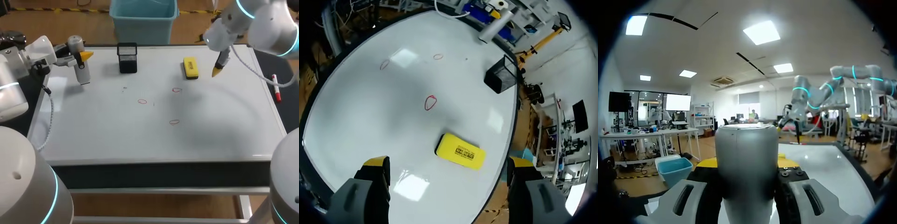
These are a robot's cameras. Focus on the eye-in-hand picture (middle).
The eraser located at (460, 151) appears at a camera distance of 19.5 cm.
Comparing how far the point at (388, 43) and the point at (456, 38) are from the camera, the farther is the point at (456, 38).
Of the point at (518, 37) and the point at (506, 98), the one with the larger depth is the point at (518, 37).
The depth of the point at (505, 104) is 32.4 cm.
